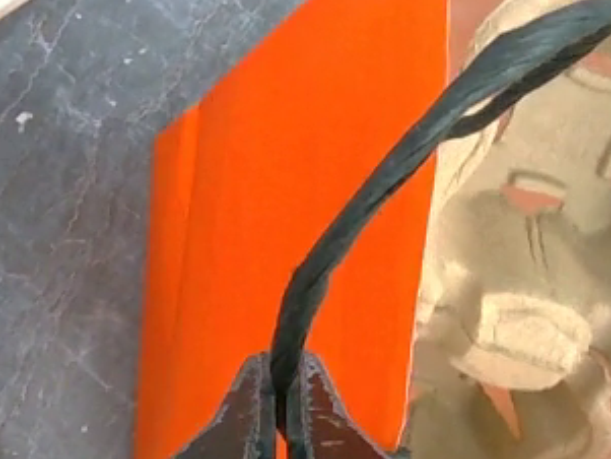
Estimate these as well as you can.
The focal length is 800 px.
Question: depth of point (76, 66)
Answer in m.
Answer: That's 0.411 meters.

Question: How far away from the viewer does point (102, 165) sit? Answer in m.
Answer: The camera is 0.409 meters from point (102, 165).

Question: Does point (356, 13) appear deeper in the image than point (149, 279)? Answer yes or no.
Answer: no

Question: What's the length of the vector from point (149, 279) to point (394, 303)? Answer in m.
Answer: That's roughly 0.250 meters.

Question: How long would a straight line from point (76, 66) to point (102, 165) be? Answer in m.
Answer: About 0.053 meters, straight-line.

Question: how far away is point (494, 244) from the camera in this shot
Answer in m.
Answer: Looks like 0.231 meters.

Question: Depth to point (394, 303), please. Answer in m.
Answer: Its depth is about 0.175 meters.

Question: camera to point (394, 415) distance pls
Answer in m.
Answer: Close to 0.169 meters.

